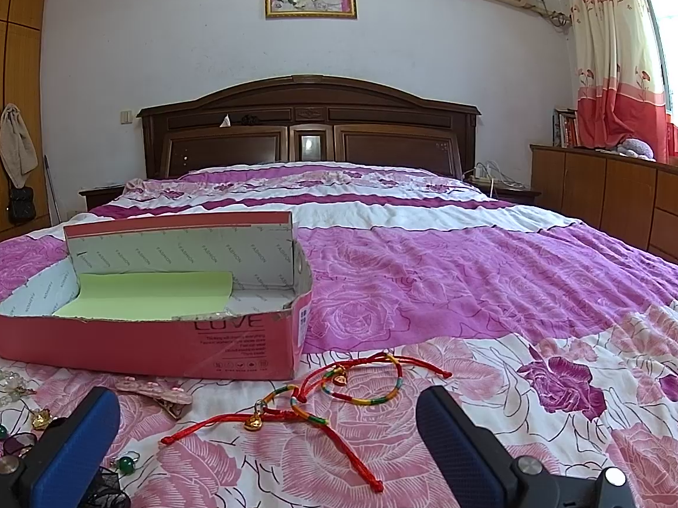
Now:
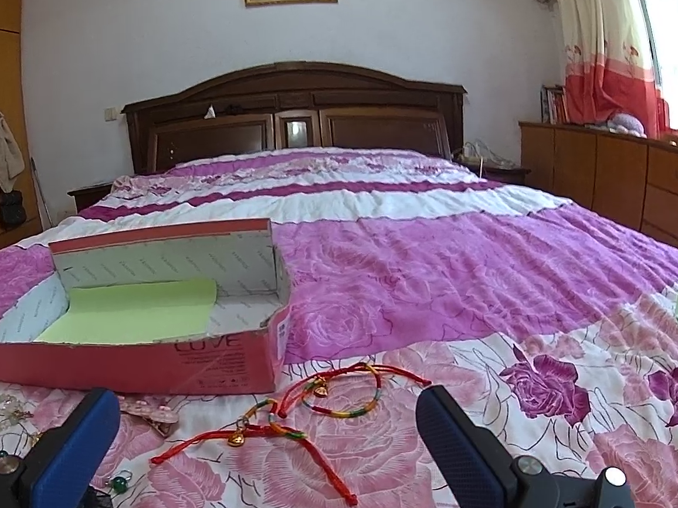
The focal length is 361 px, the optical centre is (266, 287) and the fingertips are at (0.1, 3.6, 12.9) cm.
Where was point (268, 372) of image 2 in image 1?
[288, 358]
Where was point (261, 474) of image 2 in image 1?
[280, 461]
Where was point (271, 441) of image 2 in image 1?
[291, 427]
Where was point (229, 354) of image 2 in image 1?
[249, 336]
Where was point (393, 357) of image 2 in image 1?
[412, 350]
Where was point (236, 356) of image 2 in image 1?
[257, 338]
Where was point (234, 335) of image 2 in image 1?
[257, 315]
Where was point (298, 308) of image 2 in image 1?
[315, 303]
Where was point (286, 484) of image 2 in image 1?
[306, 471]
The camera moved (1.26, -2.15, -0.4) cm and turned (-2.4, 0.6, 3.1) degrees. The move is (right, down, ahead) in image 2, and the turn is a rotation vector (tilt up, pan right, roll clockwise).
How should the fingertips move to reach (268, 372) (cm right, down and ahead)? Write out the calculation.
Match in image 1: (288, 358)
Lens distortion: small
With the camera's turn undone = (288, 358) rotated by (2.4, -0.6, -3.1) degrees = (287, 341)
Parallax in y = 341 − 372 = -31 px
Pixels from centre = 341 − 287 = 54 px
Depth = (focal length × move down − pixels from centre × move ahead) ÷ parallax = (361 × (-2.15) − 54 × (-0.4)) ÷ (-31) = (-776.15 − (-21.6)) ÷ (-31) = -754.55 ÷ (-31) = 24.3 cm
Right of the camera = (x − centre x) × depth ÷ focal length = (268 − 266) × 24.3 ÷ 361 = 0.1 cm
Down from the camera = (y − centre y) × depth ÷ focal length = (372 − 287) × 24.3 ÷ 361 = 5.7 cm
Offset = (right, down, depth) − fingertips = (0.1, 5.7, 24.3) − (0.1, 3.6, 12.9) = (0.0, 2.1, 11.4) cm
Between the fingers? no
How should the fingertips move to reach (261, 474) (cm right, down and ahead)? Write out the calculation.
Match in image 1: (280, 461)
Lens distortion: too large to triangulate
Depth ≈ 17.8 cm
Right of the camera ≈ -0.2 cm
Down from the camera ≈ 10.2 cm
Offset = (right, down, depth) − fingertips = (-0.2, 10.2, 17.8) − (0.1, 3.6, 12.9) = (-0.3, 6.6, 4.9) cm
Between the fingers? no
